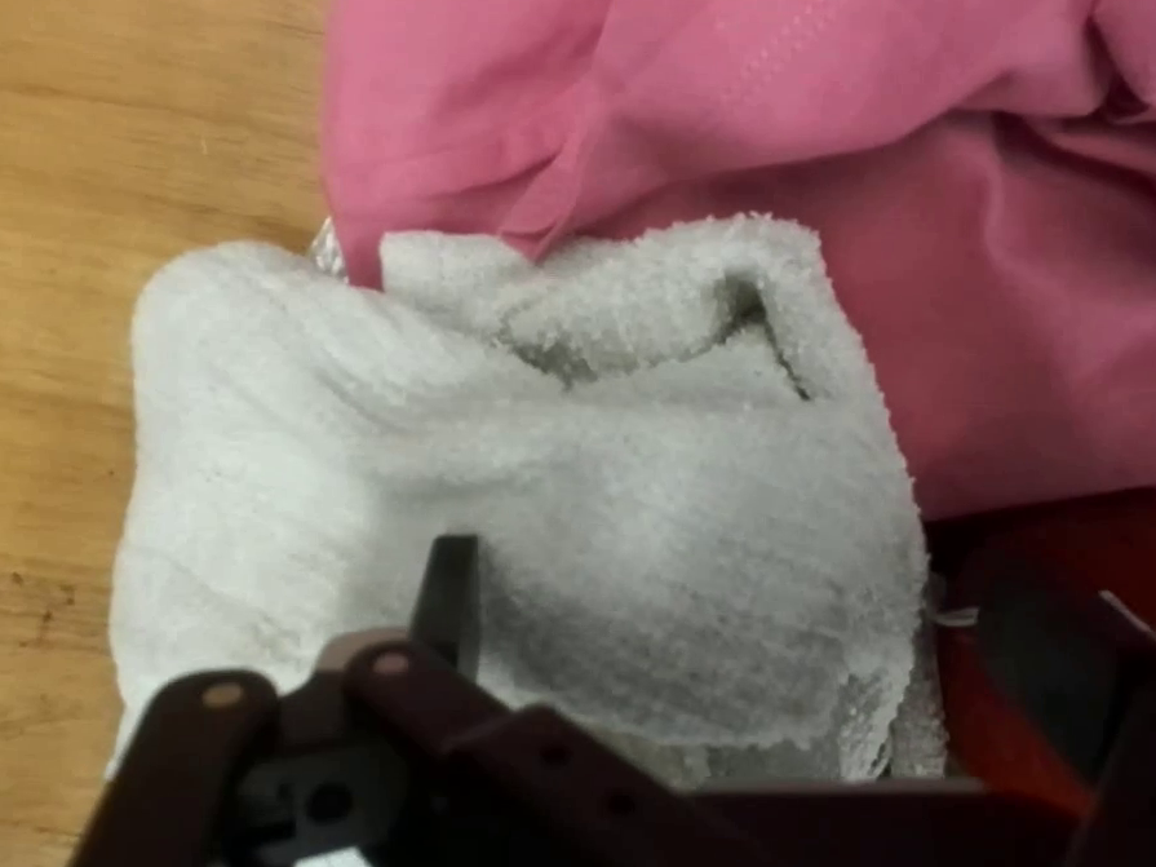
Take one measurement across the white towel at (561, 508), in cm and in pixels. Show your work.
Actual size ≈ 14.5 cm
Edge pixels: (125, 530), (911, 492)
Apparent size = √((911 - 125)² + (530 - 492)²) = 787 px
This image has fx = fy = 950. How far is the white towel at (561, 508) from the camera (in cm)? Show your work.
Depth = focal length · actual size / apparent size = 950 · 14.5 / 787 = 17.5 cm
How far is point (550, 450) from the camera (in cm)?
15.9
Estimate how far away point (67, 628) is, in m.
0.235
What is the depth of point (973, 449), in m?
0.180
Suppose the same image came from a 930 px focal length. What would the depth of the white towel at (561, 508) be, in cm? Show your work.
Depth = focal length · actual size / apparent size = 930 · 14.5 / 787 = 17.1 cm
